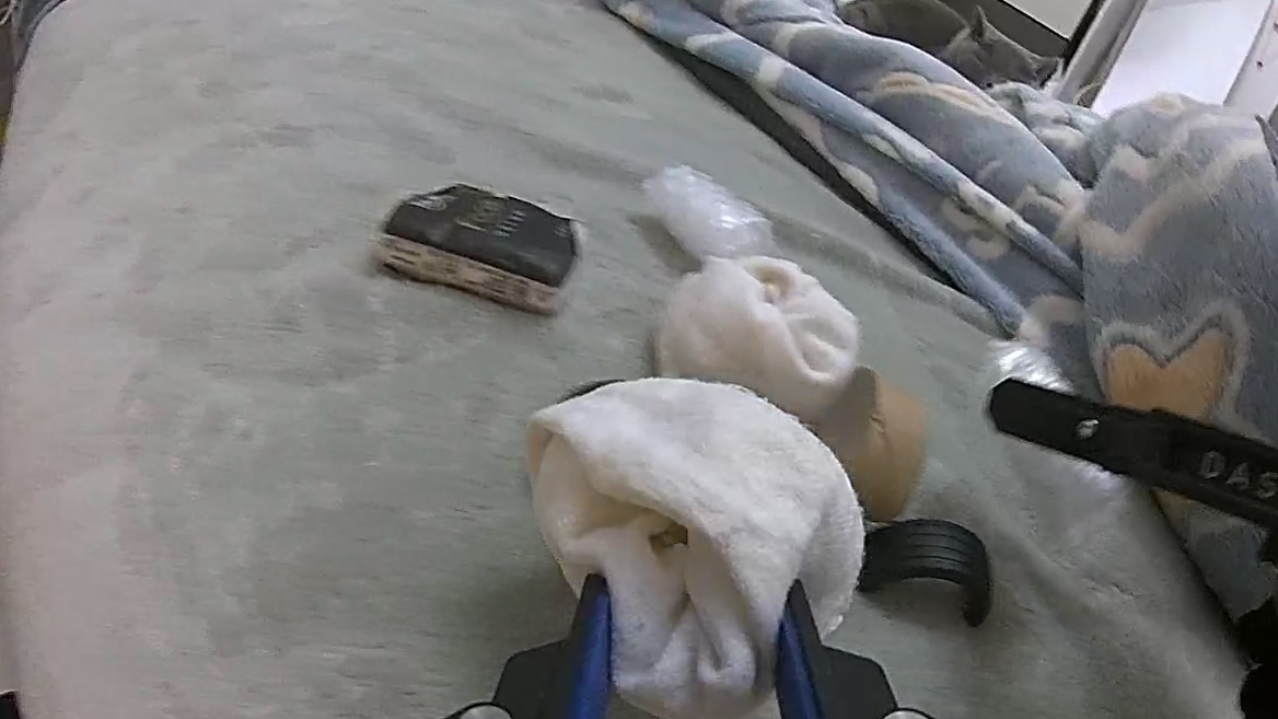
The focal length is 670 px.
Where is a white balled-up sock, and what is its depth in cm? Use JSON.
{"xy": [697, 524], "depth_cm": 10.9}
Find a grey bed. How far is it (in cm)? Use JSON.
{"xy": [258, 382], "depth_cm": 17.8}
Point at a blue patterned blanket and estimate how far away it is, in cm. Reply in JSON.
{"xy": [916, 65], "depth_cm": 42.2}
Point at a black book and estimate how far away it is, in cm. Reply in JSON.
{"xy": [477, 243], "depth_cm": 22.3}
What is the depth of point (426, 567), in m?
0.159
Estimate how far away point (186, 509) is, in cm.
14.4
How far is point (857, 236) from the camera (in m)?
0.381
